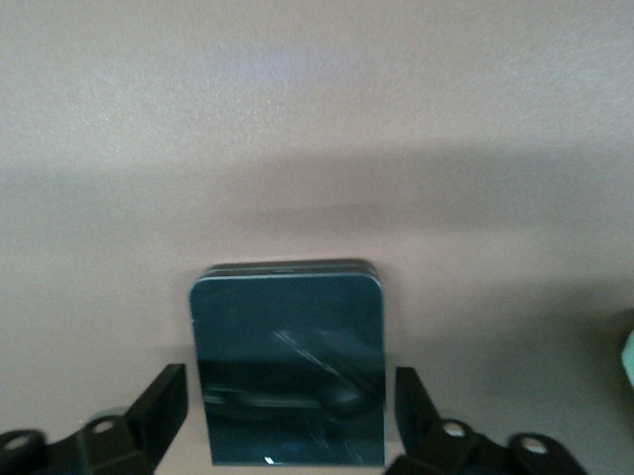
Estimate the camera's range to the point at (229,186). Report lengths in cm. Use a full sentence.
In this image, the depth of the point at (229,186) is roughly 14.7 centimetres.
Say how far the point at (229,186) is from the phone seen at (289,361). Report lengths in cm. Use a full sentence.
A string stretched from the point at (229,186) to the phone seen at (289,361) would measure 7.0 centimetres.
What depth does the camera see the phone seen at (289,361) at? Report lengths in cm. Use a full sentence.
The range from the camera to the phone seen at (289,361) is 14.3 centimetres.
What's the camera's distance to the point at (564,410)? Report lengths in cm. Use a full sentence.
From the lens, the point at (564,410) is about 16.2 centimetres away.
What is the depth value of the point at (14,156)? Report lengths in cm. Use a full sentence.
Along the camera's viewing axis, the point at (14,156) is 14.7 centimetres out.
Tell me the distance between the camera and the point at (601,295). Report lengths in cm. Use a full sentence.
From where the picture was taken, the point at (601,295) is about 15.1 centimetres away.
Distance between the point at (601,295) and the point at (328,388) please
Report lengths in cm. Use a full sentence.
The vector from the point at (601,295) to the point at (328,388) has a length of 11.4 centimetres.
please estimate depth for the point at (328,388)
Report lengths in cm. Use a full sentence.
Relative to the camera, the point at (328,388) sits at a depth of 14.5 centimetres.
